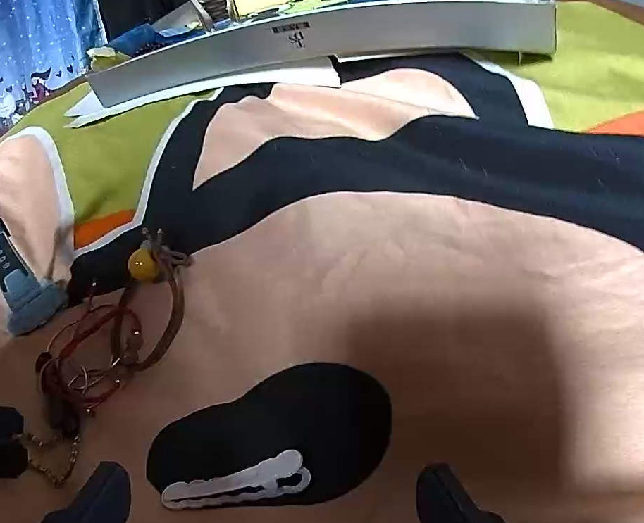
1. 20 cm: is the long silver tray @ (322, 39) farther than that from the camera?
Yes.
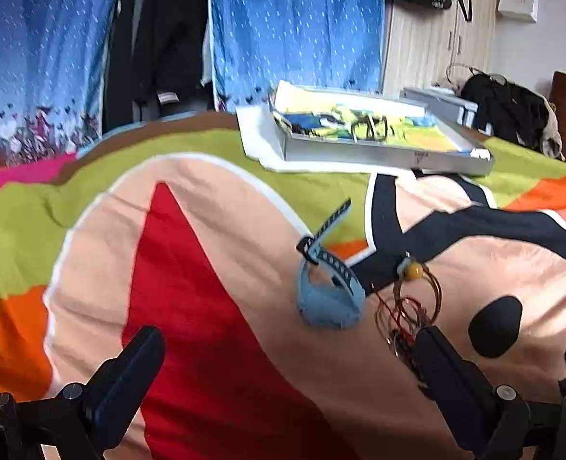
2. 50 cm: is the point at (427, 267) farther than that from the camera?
No.
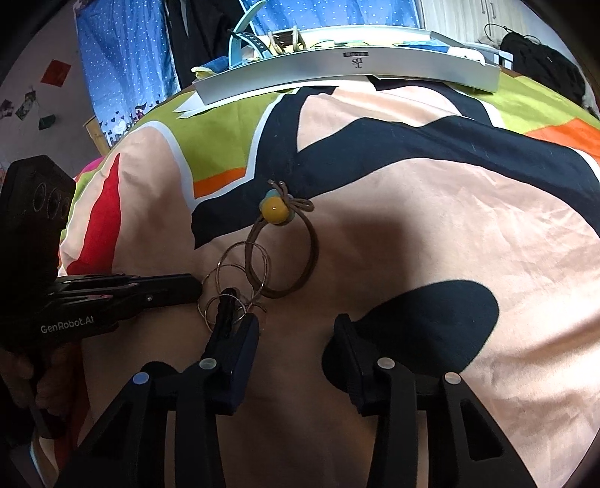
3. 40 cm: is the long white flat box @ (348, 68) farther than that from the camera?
No.
